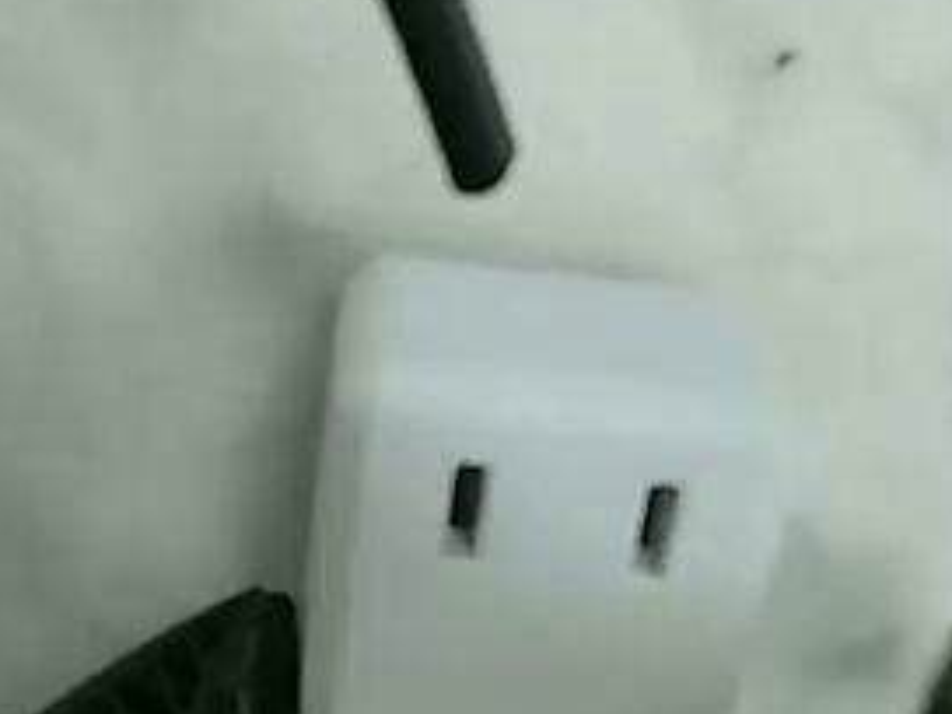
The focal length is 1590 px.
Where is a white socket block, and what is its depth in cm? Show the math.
Pixel: (537, 614)
Edge pixels: (307, 599), (745, 649)
Size in pixels = √((745 - 307)² + (649 - 599)²) = 441 px
Actual size ≈ 3.6 cm
Depth = focal length · actual size / size in pixels = 1590 · 3.6 / 441 = 13.0 cm
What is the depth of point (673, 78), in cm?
13.4
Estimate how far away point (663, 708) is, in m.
0.133
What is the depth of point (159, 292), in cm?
14.8
